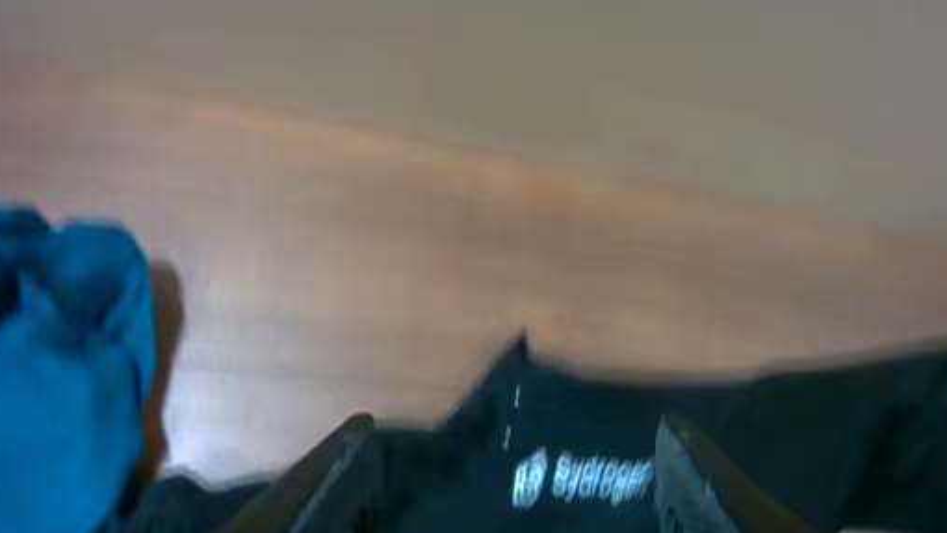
Operator: Q: how far are the fingertips from the bright blue cloth garment @ <41, 318>? A rough figure will do. Answer in a sentence.
Robot: I'd put it at 38 cm.
